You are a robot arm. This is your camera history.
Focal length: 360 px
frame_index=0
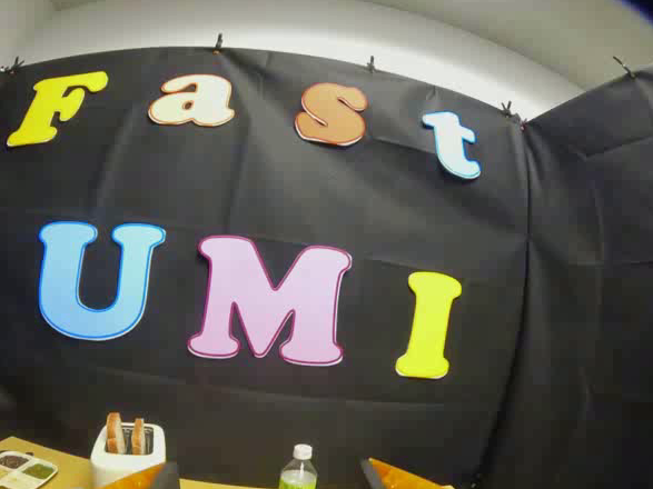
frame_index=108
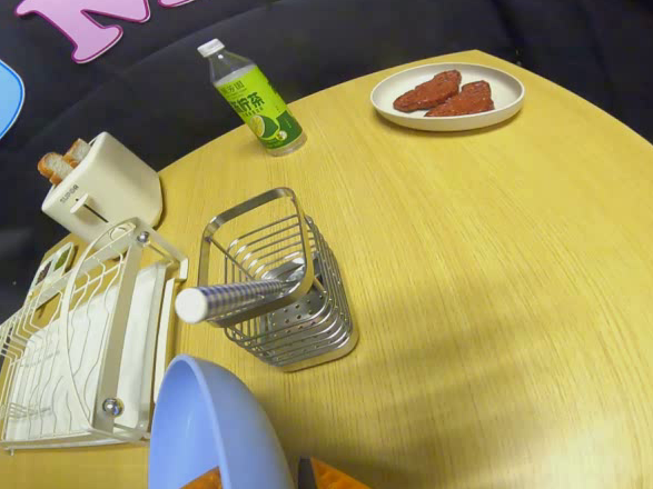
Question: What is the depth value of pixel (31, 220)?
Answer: 26.9 inches.

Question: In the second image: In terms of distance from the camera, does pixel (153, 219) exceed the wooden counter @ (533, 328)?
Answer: Yes.

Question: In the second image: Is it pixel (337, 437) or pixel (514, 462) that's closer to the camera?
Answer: Pixel (514, 462).

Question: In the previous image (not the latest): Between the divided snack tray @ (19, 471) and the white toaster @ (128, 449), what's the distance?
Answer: 11.3 inches.

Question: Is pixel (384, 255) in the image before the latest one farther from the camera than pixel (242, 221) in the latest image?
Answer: Yes.

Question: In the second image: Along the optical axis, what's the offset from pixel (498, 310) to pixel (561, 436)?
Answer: -3.1 inches.

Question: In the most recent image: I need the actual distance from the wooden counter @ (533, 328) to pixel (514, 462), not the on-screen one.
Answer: 3.9 inches.

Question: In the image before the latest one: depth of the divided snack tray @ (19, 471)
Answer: 14.4 inches.

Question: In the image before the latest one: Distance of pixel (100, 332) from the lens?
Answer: 26.0 inches.

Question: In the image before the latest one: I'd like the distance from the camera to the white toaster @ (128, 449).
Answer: 17.1 inches.

